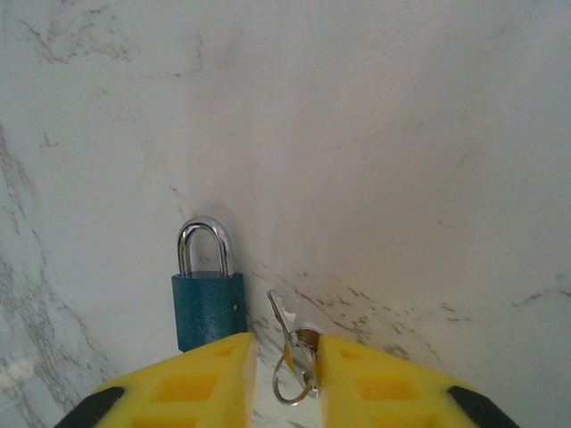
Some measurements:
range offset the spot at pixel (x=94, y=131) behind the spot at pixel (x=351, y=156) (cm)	5.2
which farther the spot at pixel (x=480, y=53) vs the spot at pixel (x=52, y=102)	spot at pixel (x=52, y=102)
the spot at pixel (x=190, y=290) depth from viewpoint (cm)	10.5
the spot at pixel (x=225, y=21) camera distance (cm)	10.5
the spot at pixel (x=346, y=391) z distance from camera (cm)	6.3
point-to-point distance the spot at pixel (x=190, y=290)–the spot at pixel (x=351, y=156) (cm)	6.1
